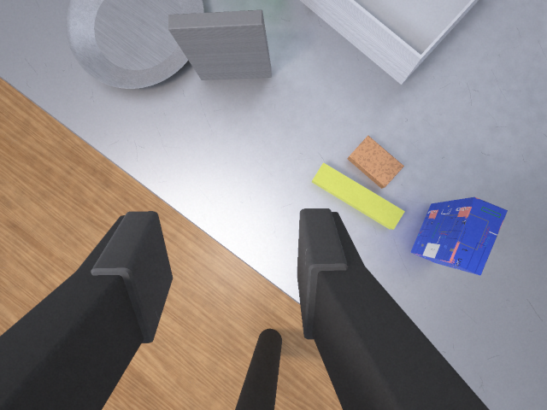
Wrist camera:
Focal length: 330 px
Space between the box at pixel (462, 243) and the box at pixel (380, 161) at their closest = 53 mm
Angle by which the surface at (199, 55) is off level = 90°
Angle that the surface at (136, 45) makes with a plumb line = 90°
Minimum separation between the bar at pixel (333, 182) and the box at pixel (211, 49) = 124 mm
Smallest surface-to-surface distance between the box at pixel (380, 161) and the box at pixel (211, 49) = 134 mm
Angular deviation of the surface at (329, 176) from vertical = 90°
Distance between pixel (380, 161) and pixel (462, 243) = 127 mm
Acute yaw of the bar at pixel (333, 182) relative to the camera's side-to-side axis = 32°
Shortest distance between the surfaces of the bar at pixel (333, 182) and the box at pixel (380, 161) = 12 mm
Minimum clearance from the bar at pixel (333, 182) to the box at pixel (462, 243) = 28 mm
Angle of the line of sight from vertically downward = 5°
